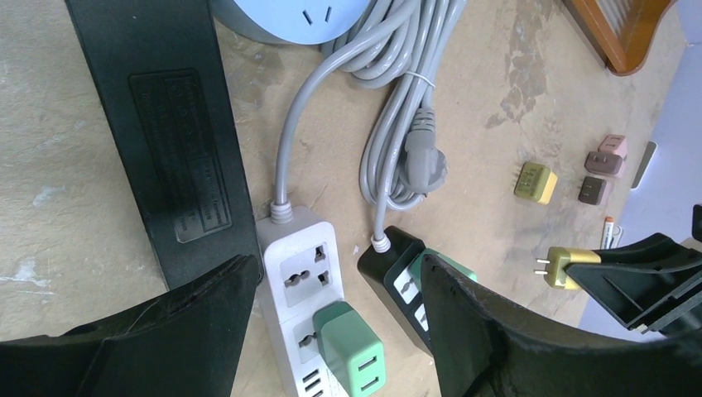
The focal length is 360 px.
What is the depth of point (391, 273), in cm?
26.9
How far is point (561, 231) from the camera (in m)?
0.549
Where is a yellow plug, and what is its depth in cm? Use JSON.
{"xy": [561, 256], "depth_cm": 37.6}
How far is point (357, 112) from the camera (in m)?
0.248
